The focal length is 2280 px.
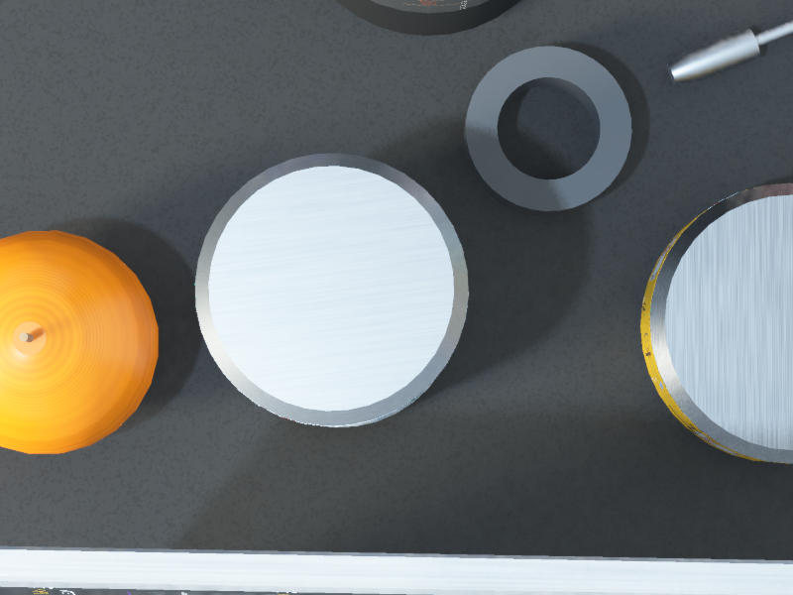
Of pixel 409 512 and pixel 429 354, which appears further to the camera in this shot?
pixel 409 512

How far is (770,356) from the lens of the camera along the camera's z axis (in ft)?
2.256

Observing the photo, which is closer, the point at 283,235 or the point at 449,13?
the point at 283,235

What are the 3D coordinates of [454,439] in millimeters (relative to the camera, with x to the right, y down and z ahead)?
(18, 45, 721)

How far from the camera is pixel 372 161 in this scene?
0.619 m

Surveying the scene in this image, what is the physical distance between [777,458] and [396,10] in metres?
0.177

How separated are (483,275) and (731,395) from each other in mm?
90

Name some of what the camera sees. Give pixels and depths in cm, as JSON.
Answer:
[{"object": "can", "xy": [332, 290], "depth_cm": 61.4}]

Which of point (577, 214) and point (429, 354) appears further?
point (577, 214)

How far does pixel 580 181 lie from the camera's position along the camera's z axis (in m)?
0.707

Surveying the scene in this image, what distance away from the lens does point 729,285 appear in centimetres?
68.9

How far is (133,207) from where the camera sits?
0.725 metres

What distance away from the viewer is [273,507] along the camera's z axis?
72.0cm

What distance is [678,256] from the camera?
690 mm

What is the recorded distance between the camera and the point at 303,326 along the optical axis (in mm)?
613

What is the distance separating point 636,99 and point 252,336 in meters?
0.178

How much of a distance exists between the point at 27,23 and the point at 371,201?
0.560 feet

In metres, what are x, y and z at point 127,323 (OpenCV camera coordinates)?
(-0.079, 0.008, 0.672)
